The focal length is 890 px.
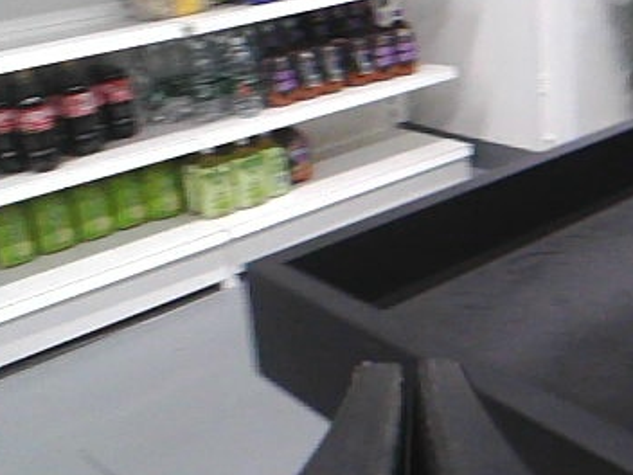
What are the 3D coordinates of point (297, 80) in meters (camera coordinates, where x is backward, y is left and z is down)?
(-2.682, 0.058, -0.474)

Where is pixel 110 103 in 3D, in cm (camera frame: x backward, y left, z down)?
(-246.8, 55.3, -36.3)

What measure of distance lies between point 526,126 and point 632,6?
51.5cm

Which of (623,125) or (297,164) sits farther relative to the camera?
(297,164)

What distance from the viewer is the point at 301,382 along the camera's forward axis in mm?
719

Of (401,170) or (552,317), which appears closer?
(552,317)

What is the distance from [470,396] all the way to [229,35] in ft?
8.37

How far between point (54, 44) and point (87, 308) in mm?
676

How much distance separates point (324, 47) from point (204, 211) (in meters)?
0.61

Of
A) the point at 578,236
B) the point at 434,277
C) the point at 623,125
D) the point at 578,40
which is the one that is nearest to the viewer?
the point at 434,277

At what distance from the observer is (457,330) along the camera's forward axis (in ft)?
2.42

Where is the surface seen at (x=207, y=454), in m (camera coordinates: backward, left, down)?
(-1.852, 0.217, 0.438)

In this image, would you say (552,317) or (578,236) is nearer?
(552,317)

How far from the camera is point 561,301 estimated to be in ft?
2.49

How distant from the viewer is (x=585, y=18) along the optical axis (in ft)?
8.88

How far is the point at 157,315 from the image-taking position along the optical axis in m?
2.48

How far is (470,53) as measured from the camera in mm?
2967

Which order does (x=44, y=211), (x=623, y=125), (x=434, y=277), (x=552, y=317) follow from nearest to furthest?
1. (x=552, y=317)
2. (x=434, y=277)
3. (x=623, y=125)
4. (x=44, y=211)

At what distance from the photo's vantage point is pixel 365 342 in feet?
2.01

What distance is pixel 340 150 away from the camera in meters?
3.08

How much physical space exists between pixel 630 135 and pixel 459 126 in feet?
7.27

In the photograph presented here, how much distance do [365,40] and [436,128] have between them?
0.61m

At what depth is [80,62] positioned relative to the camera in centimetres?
249.4
